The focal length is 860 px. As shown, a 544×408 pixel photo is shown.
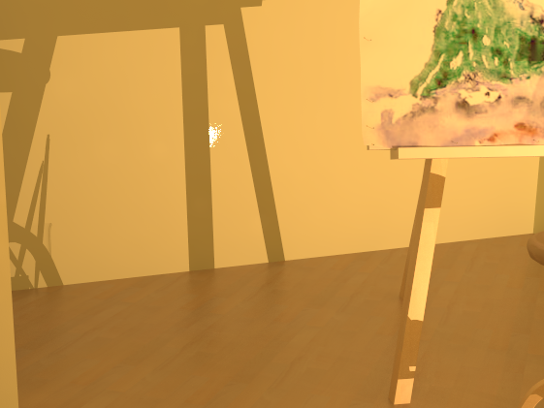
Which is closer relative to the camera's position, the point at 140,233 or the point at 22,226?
the point at 22,226

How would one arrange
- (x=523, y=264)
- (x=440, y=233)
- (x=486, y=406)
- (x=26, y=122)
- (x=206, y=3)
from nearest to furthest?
1. (x=486, y=406)
2. (x=26, y=122)
3. (x=206, y=3)
4. (x=523, y=264)
5. (x=440, y=233)

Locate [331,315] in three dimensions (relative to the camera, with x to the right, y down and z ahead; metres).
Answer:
(0.23, 0.43, 3.30)

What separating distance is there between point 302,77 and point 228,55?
0.38m

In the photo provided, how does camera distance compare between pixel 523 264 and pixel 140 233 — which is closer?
pixel 140 233

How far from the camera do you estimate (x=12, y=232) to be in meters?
3.50

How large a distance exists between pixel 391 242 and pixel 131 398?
2.15 metres

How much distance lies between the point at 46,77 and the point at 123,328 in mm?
1092

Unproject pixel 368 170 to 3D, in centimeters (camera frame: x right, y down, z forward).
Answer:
(46, -16, 421)

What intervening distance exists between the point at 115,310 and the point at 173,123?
891 mm

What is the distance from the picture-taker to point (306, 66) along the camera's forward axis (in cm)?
397

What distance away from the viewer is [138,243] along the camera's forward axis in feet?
12.3

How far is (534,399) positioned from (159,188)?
2.00 meters

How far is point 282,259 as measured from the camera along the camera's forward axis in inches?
161

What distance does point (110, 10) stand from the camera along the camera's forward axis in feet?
11.6

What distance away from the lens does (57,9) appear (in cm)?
343

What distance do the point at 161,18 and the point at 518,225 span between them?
2.26 metres

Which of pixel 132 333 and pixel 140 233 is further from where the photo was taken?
pixel 140 233

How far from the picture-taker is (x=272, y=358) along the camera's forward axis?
2.84 m

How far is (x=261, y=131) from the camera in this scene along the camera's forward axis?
392 centimetres

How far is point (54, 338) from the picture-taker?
299 cm

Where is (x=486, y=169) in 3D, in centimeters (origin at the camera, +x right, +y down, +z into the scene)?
(111, -18, 453)

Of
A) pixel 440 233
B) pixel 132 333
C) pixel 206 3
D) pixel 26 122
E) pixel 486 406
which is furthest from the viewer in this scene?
pixel 440 233
